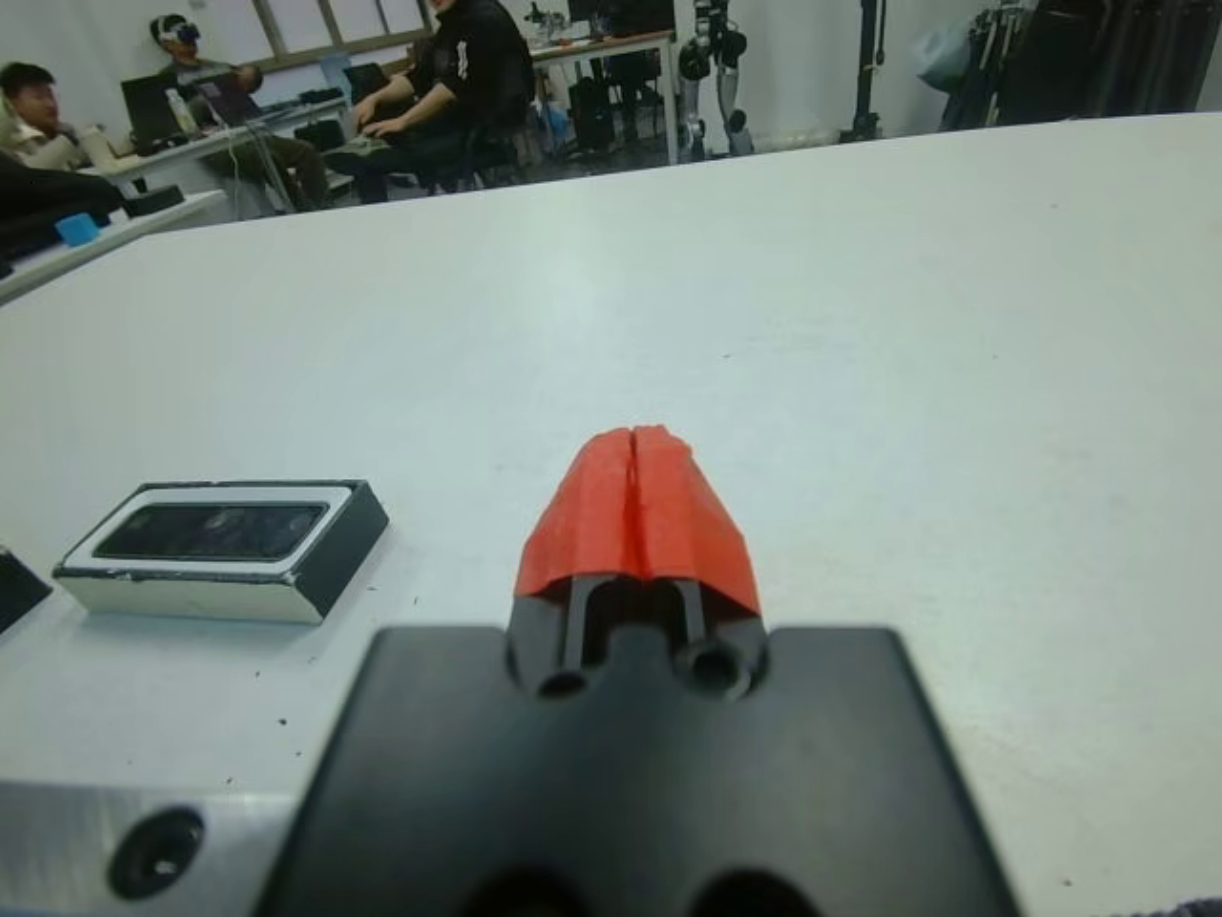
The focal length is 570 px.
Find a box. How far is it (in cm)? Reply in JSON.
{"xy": [193, 595], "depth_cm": 18.4}
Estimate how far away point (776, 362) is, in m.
0.27
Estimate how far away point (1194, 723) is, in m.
0.12
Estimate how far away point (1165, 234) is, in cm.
31.9
